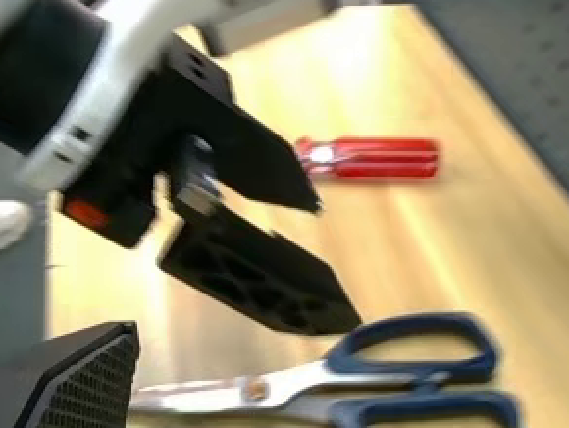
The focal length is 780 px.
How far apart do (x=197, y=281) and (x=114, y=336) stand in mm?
162

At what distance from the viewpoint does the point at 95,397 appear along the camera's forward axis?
8.7 cm

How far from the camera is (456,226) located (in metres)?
0.43

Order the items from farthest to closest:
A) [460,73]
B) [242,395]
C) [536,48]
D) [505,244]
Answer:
1. [460,73]
2. [536,48]
3. [505,244]
4. [242,395]

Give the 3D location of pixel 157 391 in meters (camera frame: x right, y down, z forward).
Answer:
(-0.052, 0.074, 0.320)

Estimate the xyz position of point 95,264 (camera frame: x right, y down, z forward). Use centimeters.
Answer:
(-9.4, 2.5, 39.0)

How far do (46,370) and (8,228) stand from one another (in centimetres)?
135.1

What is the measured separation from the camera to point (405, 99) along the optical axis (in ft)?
1.76

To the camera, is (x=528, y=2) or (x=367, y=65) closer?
(x=528, y=2)

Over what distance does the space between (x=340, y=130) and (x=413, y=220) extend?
0.10m

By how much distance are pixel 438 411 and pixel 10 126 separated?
200mm

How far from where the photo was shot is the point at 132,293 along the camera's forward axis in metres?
0.37

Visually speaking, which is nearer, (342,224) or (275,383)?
(275,383)

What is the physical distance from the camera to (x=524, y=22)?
1.598 ft

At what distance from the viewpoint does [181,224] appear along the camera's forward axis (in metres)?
0.25

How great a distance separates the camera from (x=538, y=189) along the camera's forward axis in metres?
0.46

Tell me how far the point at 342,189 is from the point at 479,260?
9.2 cm

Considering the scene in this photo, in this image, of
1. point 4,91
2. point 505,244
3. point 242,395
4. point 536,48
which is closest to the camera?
point 4,91

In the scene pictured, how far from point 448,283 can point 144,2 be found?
0.757 feet

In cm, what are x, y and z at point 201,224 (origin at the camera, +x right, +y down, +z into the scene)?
(-2.6, 0.4, 24.3)

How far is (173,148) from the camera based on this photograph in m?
0.24

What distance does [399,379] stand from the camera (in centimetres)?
32.4

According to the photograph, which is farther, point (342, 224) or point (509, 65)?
point (509, 65)
